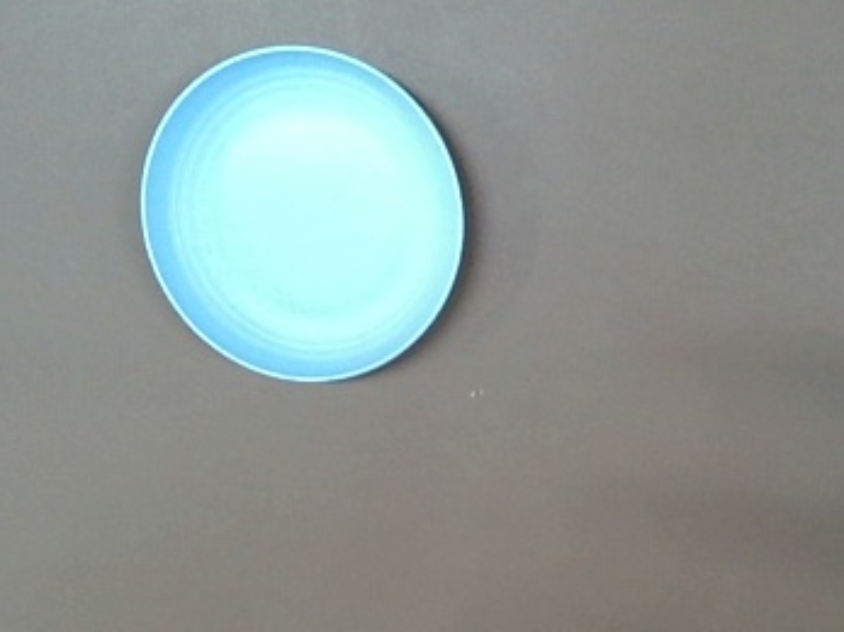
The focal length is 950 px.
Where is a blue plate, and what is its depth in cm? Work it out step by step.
Location: (302, 193)
Edge pixels: (302, 47), (302, 380)
Size in pixels = 380 - 47 = 333 px
Physical size: about 19.9 cm
Depth = focal length * physical size / size in pixels = 950 * 19.9 / 333 = 56.8 cm
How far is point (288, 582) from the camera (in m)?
0.66
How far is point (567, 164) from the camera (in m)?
0.58
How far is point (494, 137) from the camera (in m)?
0.57
